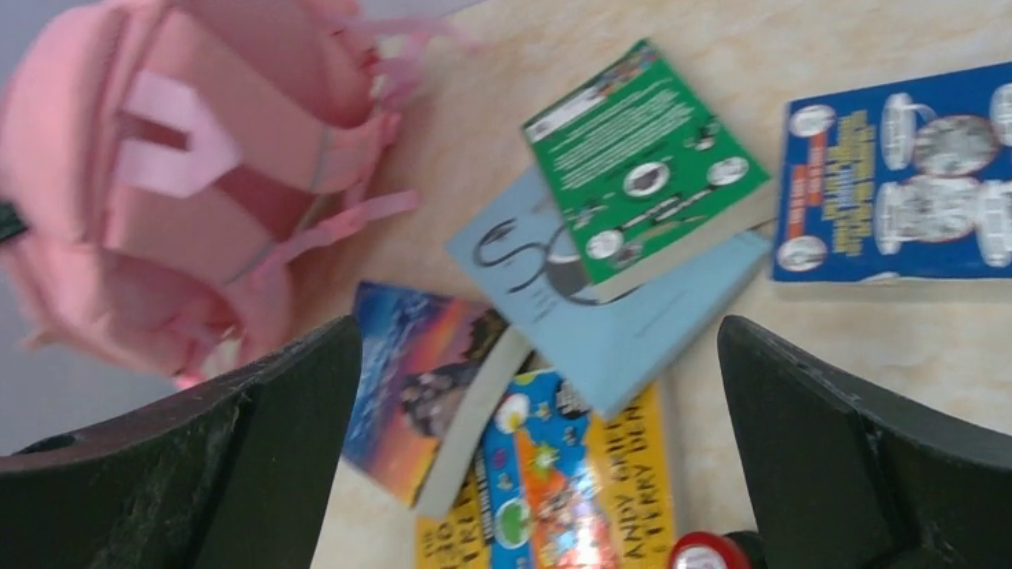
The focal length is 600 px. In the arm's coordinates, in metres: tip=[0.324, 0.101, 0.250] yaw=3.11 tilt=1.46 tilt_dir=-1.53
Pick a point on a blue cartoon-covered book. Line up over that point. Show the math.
Blue cartoon-covered book: pixel (957, 183)
Spot straight below the gripper: (796, 480)
Offset right in the image ≈ 0.118 m
Offset up in the image ≈ 0.126 m
Image right, in the arm's axes = (cos(yaw), sin(yaw)) = (cos(3.11), sin(3.11)) = (-1.000, 0.032)
Image up, in the arm's axes = (-sin(yaw), cos(yaw)) = (-0.032, -1.000)
Move = offset right × image right + offset up × image up = 0.118 × (-1.000, 0.032) + 0.126 × (-0.032, -1.000) = (-0.122, -0.122) m
Target = tip + move = (0.324, 0.101) + (-0.122, -0.122) = (0.202, -0.021) m
Distance to move = √((-0.122)² + (-0.122)²) = 0.173 m
Lined up before moving (within 0.02 m)? 0.173 ≥ 0.02, so no
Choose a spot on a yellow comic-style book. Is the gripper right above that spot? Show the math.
Yellow comic-style book: pixel (619, 487)
Spot straight below the gripper: (796, 480)
Offset right in the image ≈ -0.095 m
Offset up in the image ≈ 0.003 m
Image right, in the arm's axes = (cos(yaw), sin(yaw)) = (cos(3.11), sin(3.11)) = (-1.000, 0.032)
Image up, in the arm's axes = (-sin(yaw), cos(yaw)) = (-0.032, -1.000)
Move = offset right × image right + offset up × image up = -0.095 × (-1.000, 0.032) + 0.003 × (-0.032, -1.000) = (0.095, -0.006) m
Target = tip + move = (0.324, 0.101) + (0.095, -0.006) = (0.419, 0.095) m
Distance to move = √(0.095² + (-0.006)²) = 0.095 m
Lined up (within 0.02 m)? 0.095 ≥ 0.02, so no
